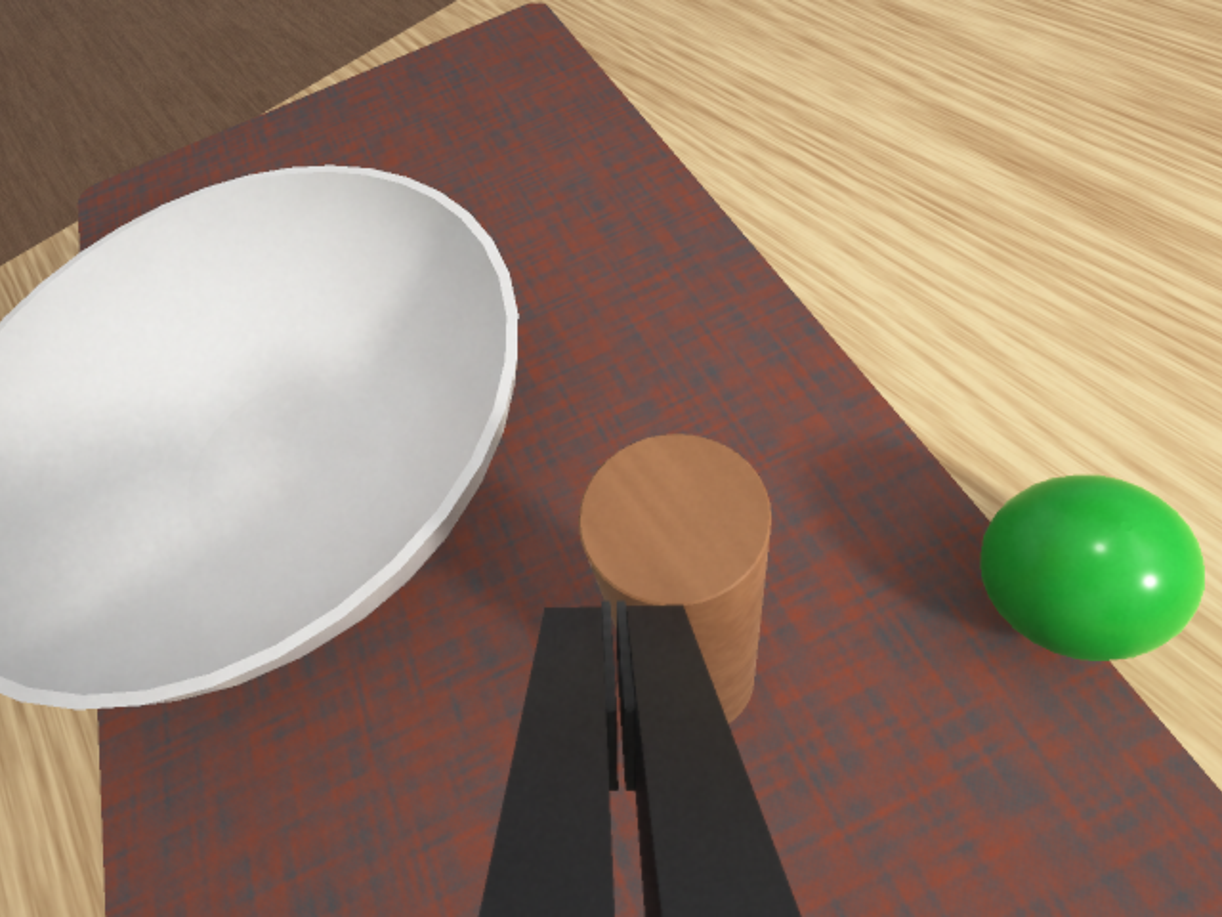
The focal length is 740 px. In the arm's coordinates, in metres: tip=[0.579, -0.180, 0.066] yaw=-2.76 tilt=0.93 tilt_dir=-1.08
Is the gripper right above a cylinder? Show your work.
Cylinder: pixel (686, 545)
Spot straight below the gripper: (669, 766)
Offset right in the picture ≈ 0.010 m
Offset up in the picture ≈ 0.017 m
Picture right, in the arm's axes = (cos(yaw), sin(yaw)) = (cos(-2.76), sin(-2.76)) = (-0.928, -0.372)
Picture up, in the arm's axes = (-sin(yaw), cos(yaw)) = (0.372, -0.928)
Move = offset right * picture right + offset up * picture up = 0.010 * (-0.928, -0.372) + 0.017 * (0.372, -0.928) = (-0.003, -0.019) m
Target = tip + move = (0.579, -0.180) + (-0.003, -0.019) = (0.576, -0.199) m
Distance to move = sqrt((-0.003)^2 + (-0.019)^2) = 0.019 m
Lined up (within 0.02 m)? 0.019 < 0.02, so yes
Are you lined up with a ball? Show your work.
Ball: pixel (1093, 568)
Spot straight below the gripper: (669, 766)
Offset right in the picture ≈ 0.087 m
Offset up in the picture ≈ 0.027 m
Picture right, in the arm's axes = (cos(yaw), sin(yaw)) = (cos(-2.76), sin(-2.76)) = (-0.928, -0.372)
Picture up, in the arm's axes = (-sin(yaw), cos(yaw)) = (0.372, -0.928)
Move = offset right * picture right + offset up * picture up = 0.087 * (-0.928, -0.372) + 0.027 * (0.372, -0.928) = (-0.071, -0.057) m
Target = tip + move = (0.579, -0.180) + (-0.071, -0.057) = (0.508, -0.237) m
Distance to move = sqrt((-0.071)^2 + (-0.057)^2) = 0.091 m
Lined up (within 0.02 m)? 0.091 >= 0.02, so no
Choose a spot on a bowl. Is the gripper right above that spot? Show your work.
Bowl: pixel (210, 440)
Spot straight below the gripper: (669, 766)
Offset right in the picture ≈ -0.144 m
Offset up in the picture ≈ 0.106 m
Picture right, in the arm's axes = (cos(yaw), sin(yaw)) = (cos(-2.76), sin(-2.76)) = (-0.928, -0.372)
Picture up, in the arm's axes = (-sin(yaw), cos(yaw)) = (0.372, -0.928)
Move = offset right * picture right + offset up * picture up = -0.144 * (-0.928, -0.372) + 0.106 * (0.372, -0.928) = (0.173, -0.045) m
Target = tip + move = (0.579, -0.180) + (0.173, -0.045) = (0.752, -0.225) m
Distance to move = sqrt(0.173^2 + (-0.045)^2) = 0.179 m
Lined up (within 0.02 m)? 0.179 >= 0.02, so no
